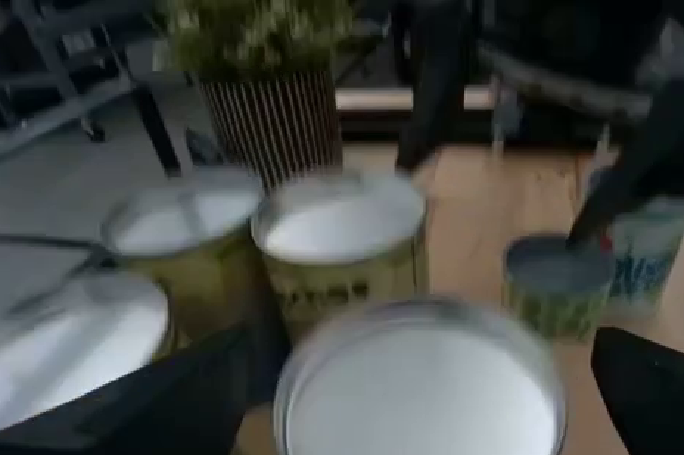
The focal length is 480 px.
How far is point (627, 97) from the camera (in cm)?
20.5
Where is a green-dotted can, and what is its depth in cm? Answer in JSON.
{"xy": [556, 286], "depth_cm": 28.0}
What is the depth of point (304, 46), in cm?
41.1
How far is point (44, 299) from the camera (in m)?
0.152
